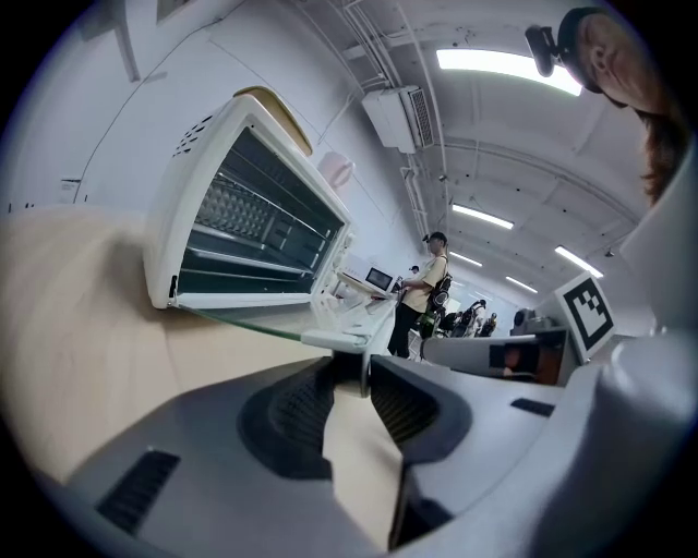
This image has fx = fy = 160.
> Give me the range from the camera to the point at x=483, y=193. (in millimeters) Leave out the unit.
2592
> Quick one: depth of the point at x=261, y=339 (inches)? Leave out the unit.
8.5
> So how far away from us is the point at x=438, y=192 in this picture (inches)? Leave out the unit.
129.2
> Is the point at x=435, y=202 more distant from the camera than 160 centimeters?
Yes
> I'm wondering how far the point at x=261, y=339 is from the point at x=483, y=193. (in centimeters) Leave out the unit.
412.1
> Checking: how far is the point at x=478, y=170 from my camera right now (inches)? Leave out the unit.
86.3
